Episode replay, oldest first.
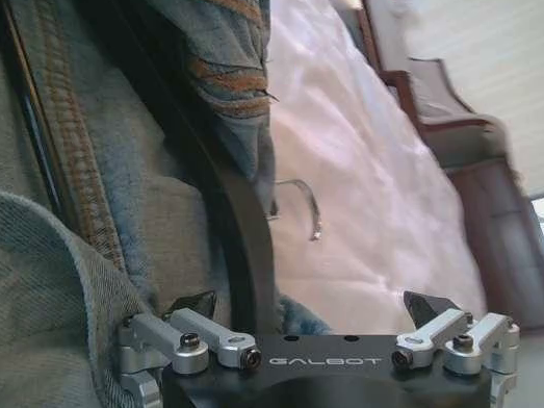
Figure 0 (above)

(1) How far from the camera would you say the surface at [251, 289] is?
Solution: Its depth is about 253 millimetres.
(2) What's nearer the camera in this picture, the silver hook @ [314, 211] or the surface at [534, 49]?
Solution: The closer one is the silver hook @ [314, 211].
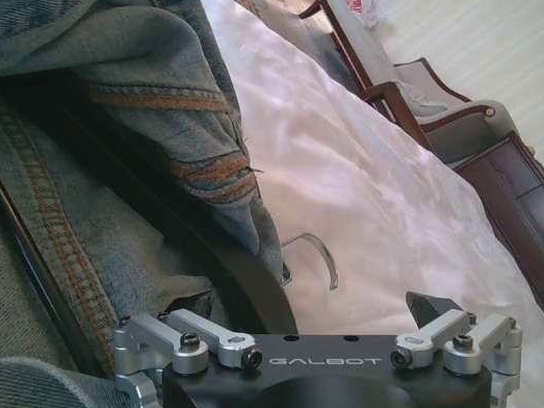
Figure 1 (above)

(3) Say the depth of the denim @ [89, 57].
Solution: Close to 213 millimetres.
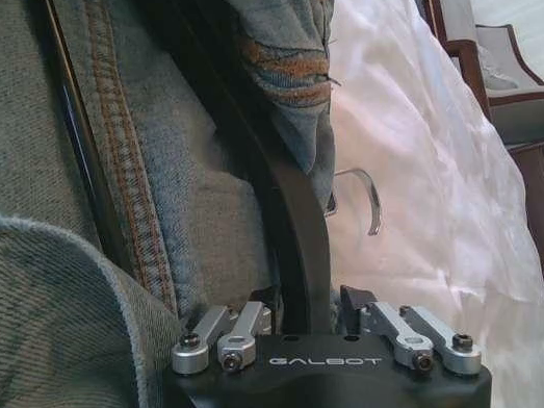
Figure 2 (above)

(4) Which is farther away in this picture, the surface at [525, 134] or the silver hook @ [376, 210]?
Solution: I'd go with the surface at [525, 134].
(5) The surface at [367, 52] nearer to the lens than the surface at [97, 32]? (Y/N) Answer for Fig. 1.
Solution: N
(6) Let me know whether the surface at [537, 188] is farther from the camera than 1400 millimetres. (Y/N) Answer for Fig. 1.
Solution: Y
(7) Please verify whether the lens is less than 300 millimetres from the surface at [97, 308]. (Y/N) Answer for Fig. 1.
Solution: Y
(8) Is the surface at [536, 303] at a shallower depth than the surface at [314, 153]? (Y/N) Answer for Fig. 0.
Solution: N
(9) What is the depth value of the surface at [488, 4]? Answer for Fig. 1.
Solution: It's roughly 3309 millimetres from the lens.
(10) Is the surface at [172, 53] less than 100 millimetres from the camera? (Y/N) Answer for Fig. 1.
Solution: N
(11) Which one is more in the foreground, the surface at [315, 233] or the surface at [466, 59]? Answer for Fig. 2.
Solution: The surface at [315, 233] is closer to the camera.
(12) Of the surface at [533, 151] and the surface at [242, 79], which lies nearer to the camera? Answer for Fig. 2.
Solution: Should be the surface at [242, 79].
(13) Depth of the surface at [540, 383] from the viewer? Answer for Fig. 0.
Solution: The camera is 2638 millimetres from the surface at [540, 383].
